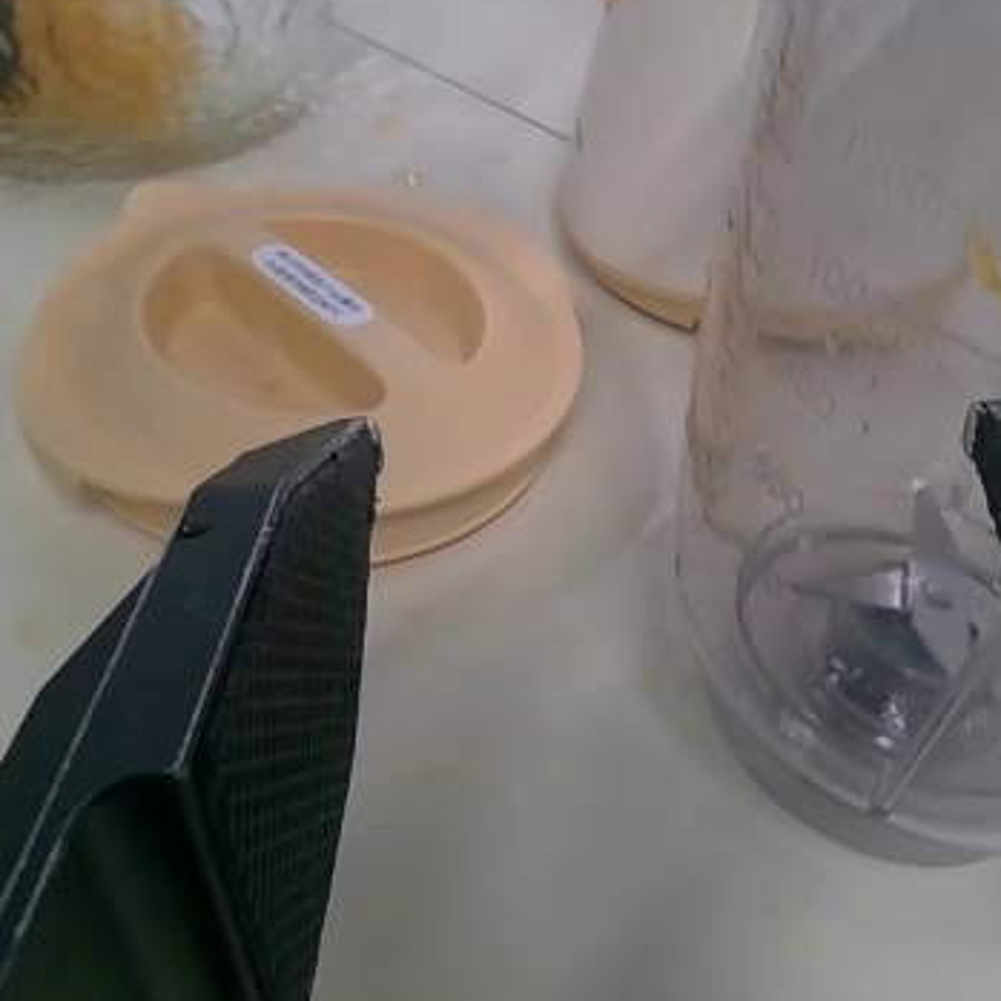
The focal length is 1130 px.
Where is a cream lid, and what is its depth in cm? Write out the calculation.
Location: (437, 397)
Edges: (31, 327), (568, 406)
Apparent size = √((568 − 31)² + (406 − 327)²) = 543 px
Physical size ≈ 12.6 cm
Depth = focal length × physical size ÷ apparent size = 1130 × 12.6 ÷ 543 = 26.2 cm
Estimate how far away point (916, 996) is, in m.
0.188
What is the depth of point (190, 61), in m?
0.342
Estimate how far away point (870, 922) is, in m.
0.198
